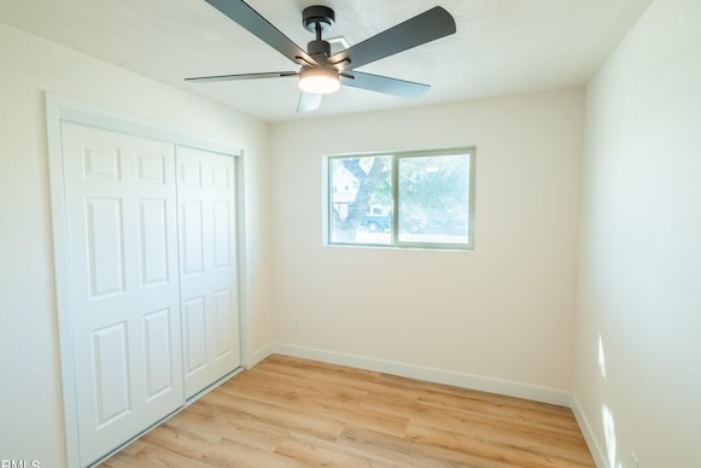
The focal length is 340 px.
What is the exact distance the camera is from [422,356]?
314cm

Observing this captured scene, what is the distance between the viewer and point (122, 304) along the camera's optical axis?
7.14ft

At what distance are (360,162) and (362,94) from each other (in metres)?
0.84

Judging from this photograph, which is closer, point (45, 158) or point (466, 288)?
point (45, 158)

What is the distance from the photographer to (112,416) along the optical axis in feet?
6.99

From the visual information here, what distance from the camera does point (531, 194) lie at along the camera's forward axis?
2726mm

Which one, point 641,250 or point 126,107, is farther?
point 126,107

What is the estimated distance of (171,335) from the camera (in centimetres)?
254

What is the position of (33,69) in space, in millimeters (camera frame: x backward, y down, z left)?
(-1677, -846, 1630)

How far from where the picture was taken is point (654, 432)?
1450 millimetres

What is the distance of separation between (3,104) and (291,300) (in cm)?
264

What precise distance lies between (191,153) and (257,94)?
2.33ft

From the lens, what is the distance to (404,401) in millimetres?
2791

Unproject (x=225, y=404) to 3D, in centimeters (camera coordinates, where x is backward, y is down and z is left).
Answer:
(-270, 138, 102)

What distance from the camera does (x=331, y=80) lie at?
1477 mm

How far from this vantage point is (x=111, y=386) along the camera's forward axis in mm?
2123

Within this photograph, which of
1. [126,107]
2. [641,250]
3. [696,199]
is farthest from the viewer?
[126,107]

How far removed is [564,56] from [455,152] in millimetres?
1069

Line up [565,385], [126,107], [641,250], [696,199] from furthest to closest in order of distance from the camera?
[565,385], [126,107], [641,250], [696,199]

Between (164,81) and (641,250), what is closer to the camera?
(641,250)

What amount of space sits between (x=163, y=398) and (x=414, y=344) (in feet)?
6.89

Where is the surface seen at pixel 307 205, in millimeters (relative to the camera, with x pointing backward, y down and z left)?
(-3473, -293, 452)

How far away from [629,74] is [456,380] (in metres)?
2.50
